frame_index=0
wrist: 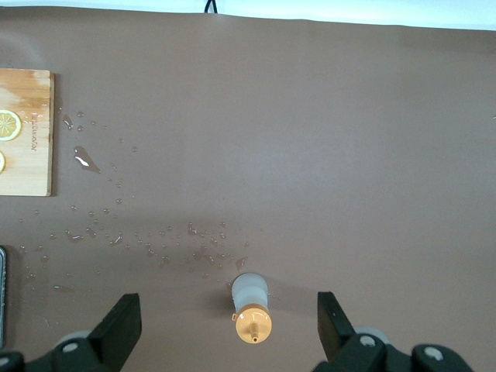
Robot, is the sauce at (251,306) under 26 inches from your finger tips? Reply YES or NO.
YES.
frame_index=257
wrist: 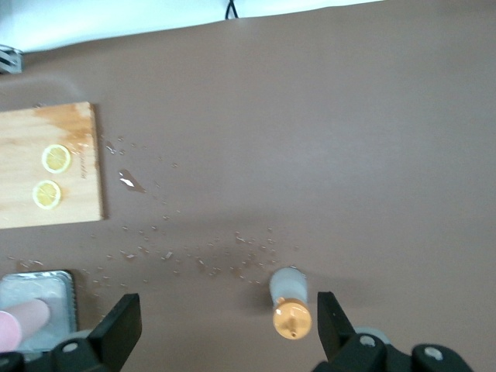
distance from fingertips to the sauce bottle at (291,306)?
11.7 inches.
